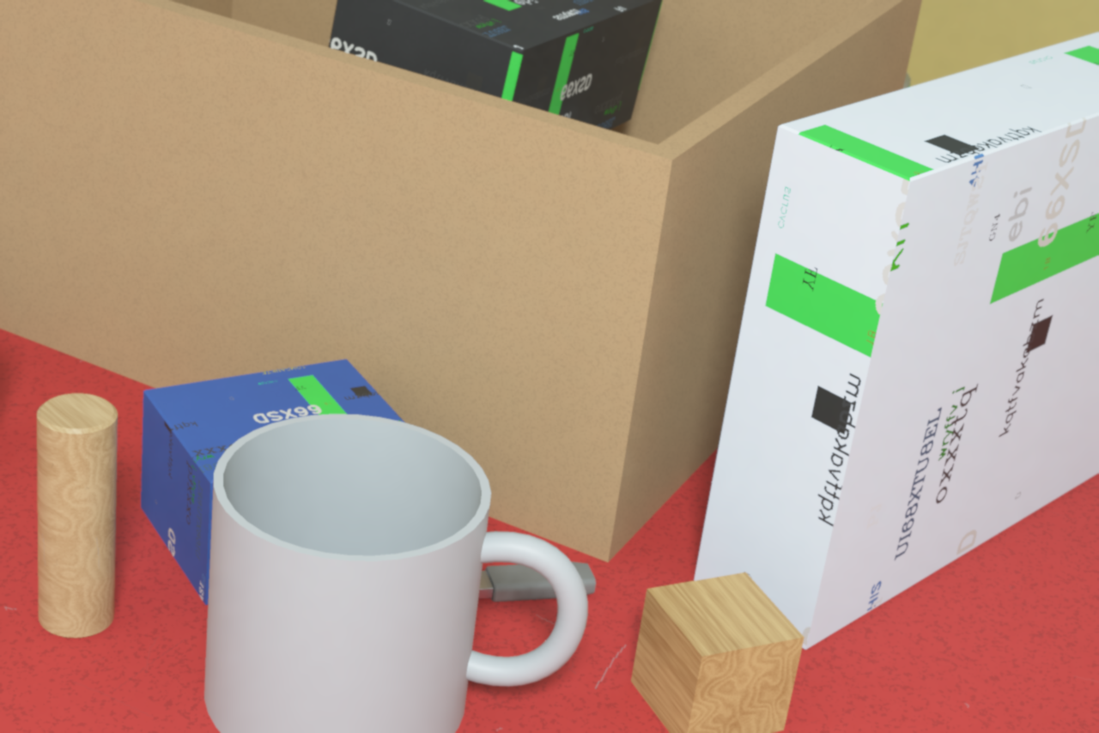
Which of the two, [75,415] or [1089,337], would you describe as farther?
[1089,337]

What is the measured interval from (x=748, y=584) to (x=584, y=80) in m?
0.304

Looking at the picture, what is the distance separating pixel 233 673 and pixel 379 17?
0.340 metres

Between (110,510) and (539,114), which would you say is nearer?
(110,510)

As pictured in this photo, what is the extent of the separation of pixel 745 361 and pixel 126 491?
0.250 m

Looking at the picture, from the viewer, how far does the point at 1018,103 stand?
70.8cm

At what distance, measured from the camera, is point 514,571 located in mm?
723

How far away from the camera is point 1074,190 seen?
720 millimetres

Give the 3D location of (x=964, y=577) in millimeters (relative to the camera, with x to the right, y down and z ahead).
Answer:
(167, 85, 772)

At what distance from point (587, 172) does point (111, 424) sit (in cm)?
19.0

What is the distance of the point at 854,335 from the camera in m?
0.658

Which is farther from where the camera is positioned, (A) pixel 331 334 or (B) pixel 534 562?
(A) pixel 331 334

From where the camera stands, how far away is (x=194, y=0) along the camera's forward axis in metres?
1.060

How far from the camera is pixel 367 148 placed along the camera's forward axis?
28.76 inches

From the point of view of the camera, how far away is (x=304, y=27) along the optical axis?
1077 mm

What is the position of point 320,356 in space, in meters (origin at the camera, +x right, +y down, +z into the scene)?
(-0.093, -0.004, 0.780)

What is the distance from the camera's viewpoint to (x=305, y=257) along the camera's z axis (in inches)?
30.08

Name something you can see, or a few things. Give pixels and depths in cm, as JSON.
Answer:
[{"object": "block", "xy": [716, 657], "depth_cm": 63.8}]
